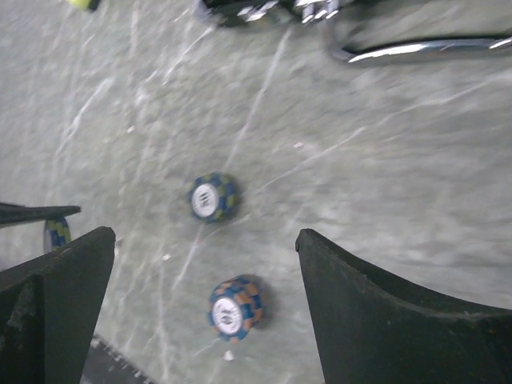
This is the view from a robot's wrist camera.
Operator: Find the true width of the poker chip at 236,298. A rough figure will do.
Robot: 48 mm.
